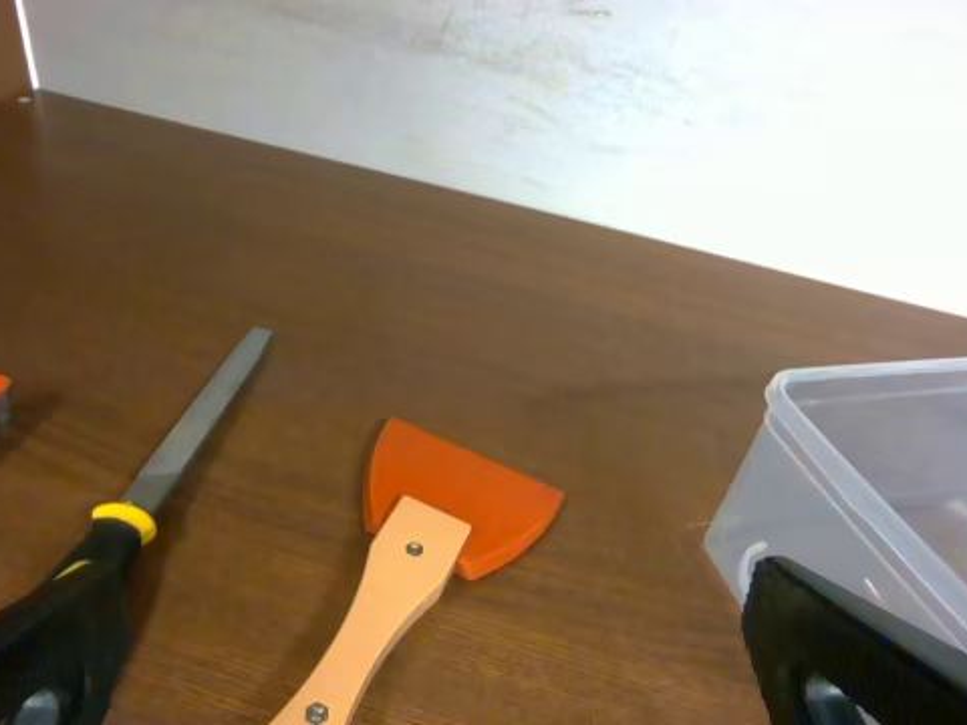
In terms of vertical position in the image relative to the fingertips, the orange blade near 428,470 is further up.
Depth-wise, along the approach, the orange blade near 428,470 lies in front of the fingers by 8 inches.
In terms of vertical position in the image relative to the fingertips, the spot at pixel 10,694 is further down.
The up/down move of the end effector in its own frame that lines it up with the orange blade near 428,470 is 5 inches down.
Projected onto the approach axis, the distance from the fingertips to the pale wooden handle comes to 5 inches.
